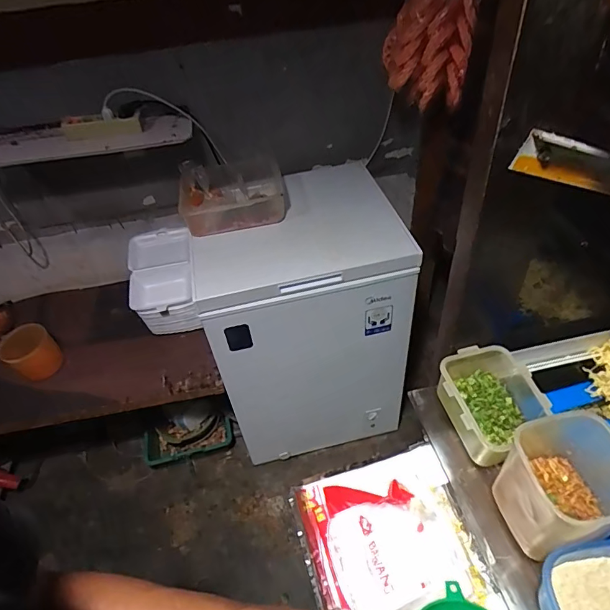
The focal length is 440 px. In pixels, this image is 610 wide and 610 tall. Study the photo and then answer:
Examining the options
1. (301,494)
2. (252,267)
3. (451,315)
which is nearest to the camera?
(451,315)

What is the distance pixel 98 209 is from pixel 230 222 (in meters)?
0.458

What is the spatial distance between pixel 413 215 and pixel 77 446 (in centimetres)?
150.9

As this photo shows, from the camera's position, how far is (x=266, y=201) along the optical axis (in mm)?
1108

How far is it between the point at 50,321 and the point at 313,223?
2.935 ft

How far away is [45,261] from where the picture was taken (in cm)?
141.4

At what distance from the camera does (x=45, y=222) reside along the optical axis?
1311 mm

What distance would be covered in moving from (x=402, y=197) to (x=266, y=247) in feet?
1.892

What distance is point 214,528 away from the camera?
1.465 m

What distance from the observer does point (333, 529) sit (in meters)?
0.575

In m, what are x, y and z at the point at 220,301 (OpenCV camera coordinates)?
(-0.193, -0.008, 1.013)

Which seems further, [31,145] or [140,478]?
[140,478]

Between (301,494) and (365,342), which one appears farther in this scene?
(365,342)

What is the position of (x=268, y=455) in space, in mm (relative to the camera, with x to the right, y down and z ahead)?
(-129, 534, 1568)

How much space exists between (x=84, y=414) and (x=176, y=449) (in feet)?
1.591

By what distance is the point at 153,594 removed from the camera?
1.356ft

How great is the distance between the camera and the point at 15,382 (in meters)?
1.254

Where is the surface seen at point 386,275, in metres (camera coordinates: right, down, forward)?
(0.198, -0.071, 1.071)

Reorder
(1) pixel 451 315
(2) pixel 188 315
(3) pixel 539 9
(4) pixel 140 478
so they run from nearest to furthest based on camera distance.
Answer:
(3) pixel 539 9, (1) pixel 451 315, (2) pixel 188 315, (4) pixel 140 478

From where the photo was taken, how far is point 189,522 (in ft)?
4.848

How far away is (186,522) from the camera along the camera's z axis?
147.9 centimetres

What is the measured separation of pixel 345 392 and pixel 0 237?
1149mm

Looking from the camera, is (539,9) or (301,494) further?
(301,494)
